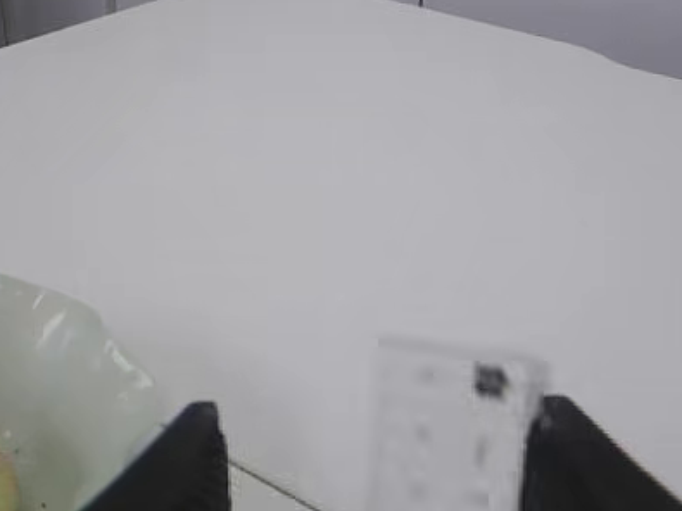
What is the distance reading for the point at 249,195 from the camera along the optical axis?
536 millimetres

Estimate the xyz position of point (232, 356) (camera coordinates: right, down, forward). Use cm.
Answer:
(-5.2, 4.8, 40.8)

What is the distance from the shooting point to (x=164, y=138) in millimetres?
600

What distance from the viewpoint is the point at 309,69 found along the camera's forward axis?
71.5cm

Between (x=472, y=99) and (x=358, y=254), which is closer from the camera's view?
(x=358, y=254)

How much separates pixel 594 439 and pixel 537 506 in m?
0.016

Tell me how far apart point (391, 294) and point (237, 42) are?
0.398 metres

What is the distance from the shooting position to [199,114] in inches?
25.09

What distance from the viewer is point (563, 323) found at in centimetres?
43.2

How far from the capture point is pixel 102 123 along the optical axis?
2.030ft

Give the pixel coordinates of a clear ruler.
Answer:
(448,475)

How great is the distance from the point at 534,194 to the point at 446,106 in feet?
0.477

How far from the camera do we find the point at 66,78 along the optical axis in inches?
27.09

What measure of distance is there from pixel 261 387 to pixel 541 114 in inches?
14.44

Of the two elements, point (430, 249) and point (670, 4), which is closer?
point (430, 249)

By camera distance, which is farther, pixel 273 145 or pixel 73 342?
pixel 273 145

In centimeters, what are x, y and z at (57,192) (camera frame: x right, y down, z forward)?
(-17.4, -3.9, 53.4)

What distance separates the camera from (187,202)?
20.78 inches
